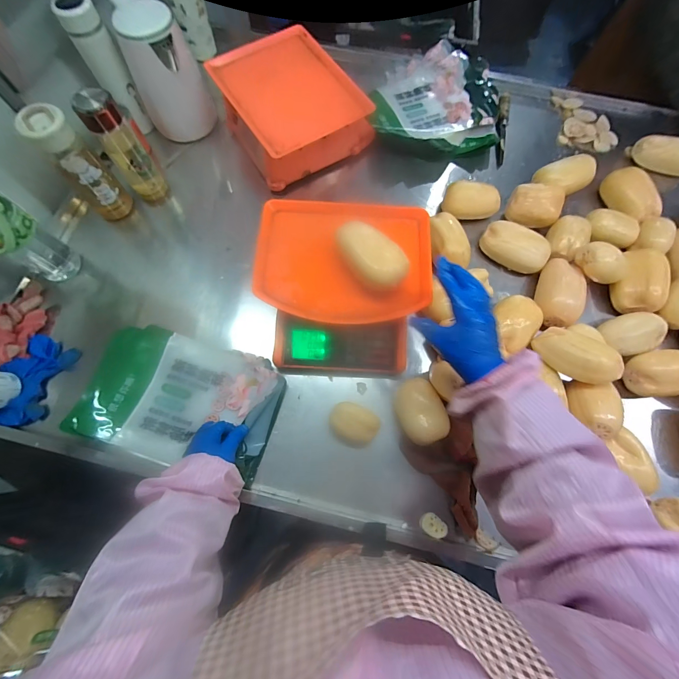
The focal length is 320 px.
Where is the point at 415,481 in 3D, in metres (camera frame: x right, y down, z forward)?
(0.132, 0.246, 0.554)

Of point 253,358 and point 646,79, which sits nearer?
point 253,358

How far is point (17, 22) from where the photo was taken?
0.514m

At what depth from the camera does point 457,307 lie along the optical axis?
406mm

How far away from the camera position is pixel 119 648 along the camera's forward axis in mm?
265

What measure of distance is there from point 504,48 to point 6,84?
2.290m

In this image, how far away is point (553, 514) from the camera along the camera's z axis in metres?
0.300

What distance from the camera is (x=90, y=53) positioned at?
1.898 ft

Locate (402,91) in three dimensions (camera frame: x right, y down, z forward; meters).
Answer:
(0.147, -0.584, 0.744)

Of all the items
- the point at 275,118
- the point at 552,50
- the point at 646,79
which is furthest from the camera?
the point at 552,50

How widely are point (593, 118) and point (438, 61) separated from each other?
39.3 centimetres

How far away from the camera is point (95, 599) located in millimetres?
321

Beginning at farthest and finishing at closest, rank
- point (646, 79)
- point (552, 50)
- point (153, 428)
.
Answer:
point (552, 50), point (646, 79), point (153, 428)

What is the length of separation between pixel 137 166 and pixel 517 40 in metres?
2.217

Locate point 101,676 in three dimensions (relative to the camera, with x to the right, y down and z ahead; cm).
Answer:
(-18.2, 25.7, 24.3)

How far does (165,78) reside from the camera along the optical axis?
2.021ft

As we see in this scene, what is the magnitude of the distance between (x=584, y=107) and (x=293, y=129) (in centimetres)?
71.3

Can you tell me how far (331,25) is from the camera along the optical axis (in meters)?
0.833

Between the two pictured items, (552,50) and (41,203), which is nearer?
(41,203)

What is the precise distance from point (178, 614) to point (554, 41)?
2740 mm

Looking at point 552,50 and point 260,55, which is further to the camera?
point 552,50

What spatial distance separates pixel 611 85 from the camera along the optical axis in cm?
81.6

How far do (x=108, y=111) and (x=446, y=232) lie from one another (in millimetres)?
625
